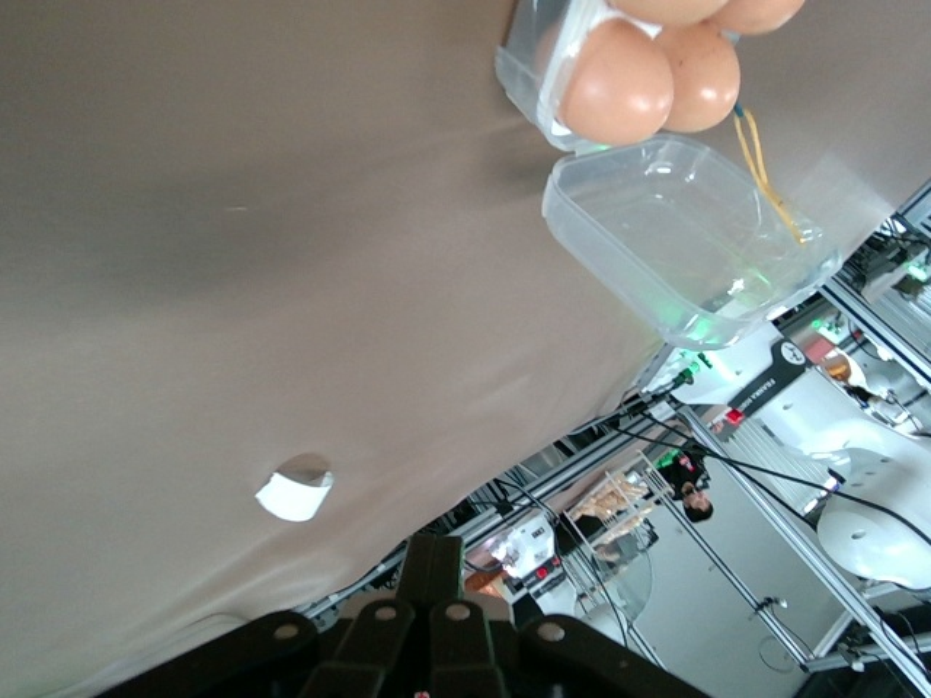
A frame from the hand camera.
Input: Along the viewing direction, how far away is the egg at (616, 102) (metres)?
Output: 0.201 m
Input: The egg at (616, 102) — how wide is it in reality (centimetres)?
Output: 3.8 cm
